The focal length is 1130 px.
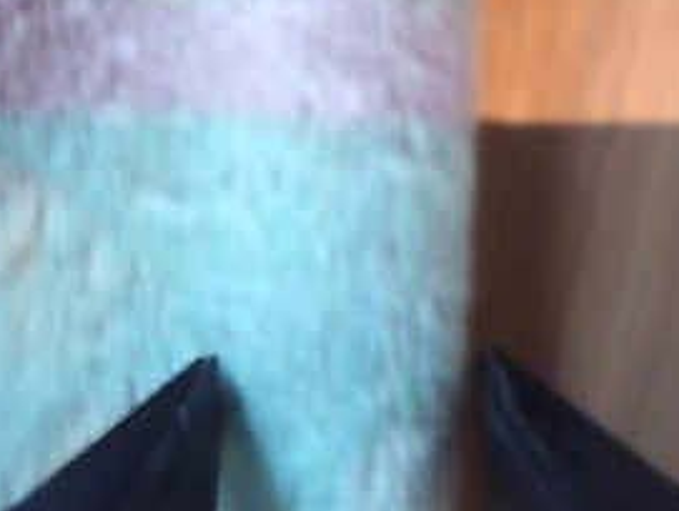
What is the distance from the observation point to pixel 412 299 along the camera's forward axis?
0.437 feet

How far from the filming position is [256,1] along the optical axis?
0.128 meters

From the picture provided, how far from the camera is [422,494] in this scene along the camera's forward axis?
13.3cm

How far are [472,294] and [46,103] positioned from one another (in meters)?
0.058

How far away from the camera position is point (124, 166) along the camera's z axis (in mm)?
135

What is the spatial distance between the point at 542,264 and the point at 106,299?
0.054 metres

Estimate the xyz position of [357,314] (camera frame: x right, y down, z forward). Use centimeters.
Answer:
(0.2, 0.7, 13.2)

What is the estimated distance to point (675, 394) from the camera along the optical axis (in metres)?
0.144

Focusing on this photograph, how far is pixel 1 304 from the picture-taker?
0.462 ft

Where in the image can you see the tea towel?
(114, 31)

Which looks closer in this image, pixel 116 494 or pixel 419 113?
pixel 116 494

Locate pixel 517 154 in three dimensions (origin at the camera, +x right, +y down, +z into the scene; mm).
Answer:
(22, -13, 140)

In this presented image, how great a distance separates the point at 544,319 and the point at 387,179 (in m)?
0.029

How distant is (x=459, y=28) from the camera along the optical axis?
0.427ft

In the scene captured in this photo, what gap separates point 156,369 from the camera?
5.48 inches

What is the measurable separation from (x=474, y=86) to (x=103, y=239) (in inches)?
1.91

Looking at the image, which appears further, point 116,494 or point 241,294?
point 241,294
